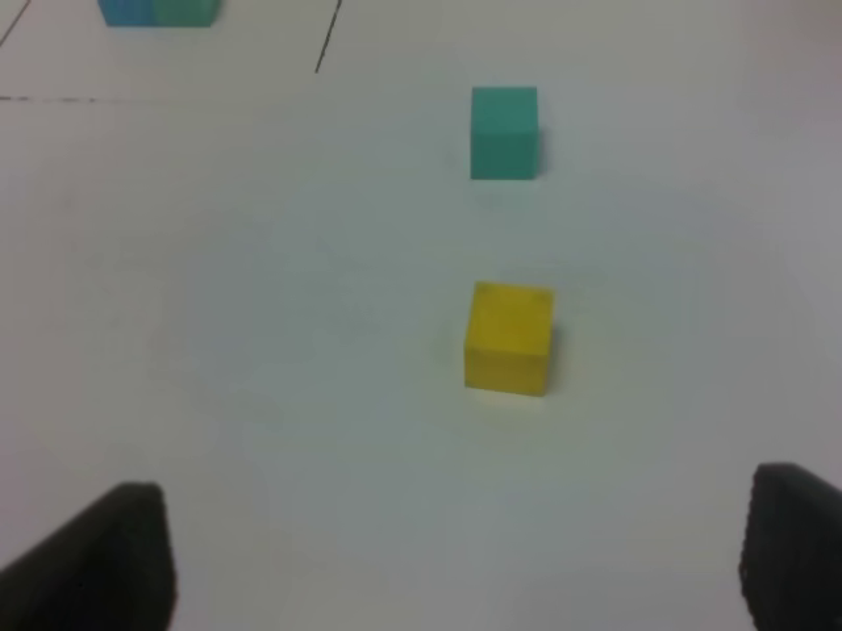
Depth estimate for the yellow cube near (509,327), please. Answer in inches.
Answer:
It's about 14.7 in away.
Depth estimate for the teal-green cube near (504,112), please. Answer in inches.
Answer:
It's about 18.4 in away.
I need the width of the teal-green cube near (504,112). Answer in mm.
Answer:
About 39 mm across.
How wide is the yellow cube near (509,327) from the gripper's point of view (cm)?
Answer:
It's about 3.9 cm across.
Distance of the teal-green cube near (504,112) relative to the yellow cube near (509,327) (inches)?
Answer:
Around 6.2 in.
